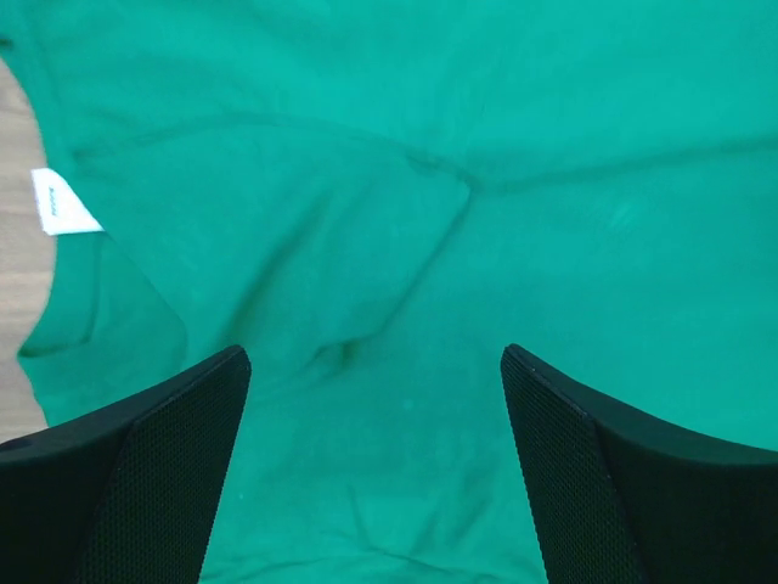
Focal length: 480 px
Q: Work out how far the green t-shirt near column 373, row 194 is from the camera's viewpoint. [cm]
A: Approximately 24.5 centimetres.
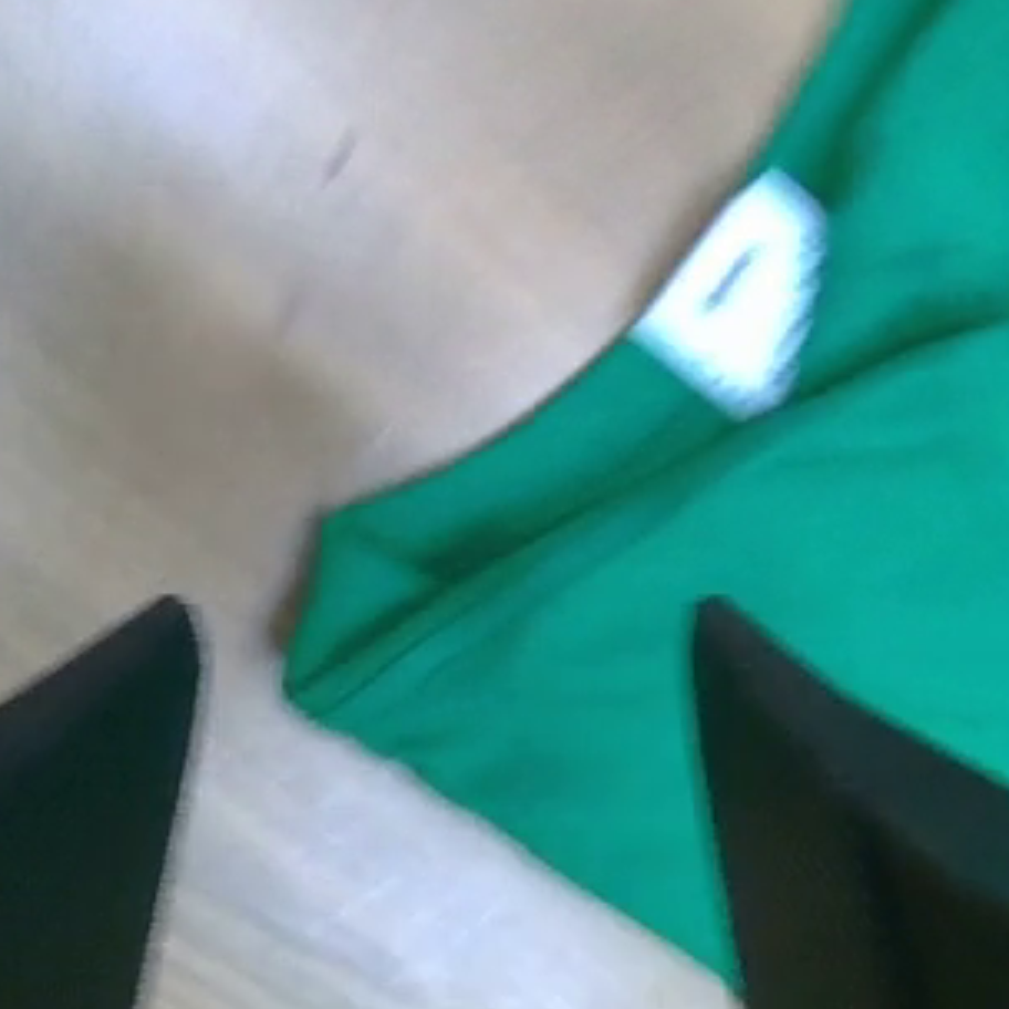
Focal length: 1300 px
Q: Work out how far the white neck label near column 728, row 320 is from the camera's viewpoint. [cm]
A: Approximately 22.7 centimetres.
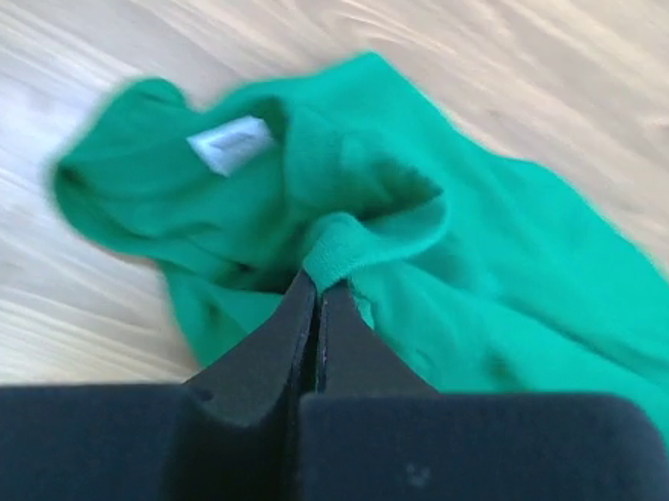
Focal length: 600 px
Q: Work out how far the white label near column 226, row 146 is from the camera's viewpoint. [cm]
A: Approximately 32.0 centimetres.
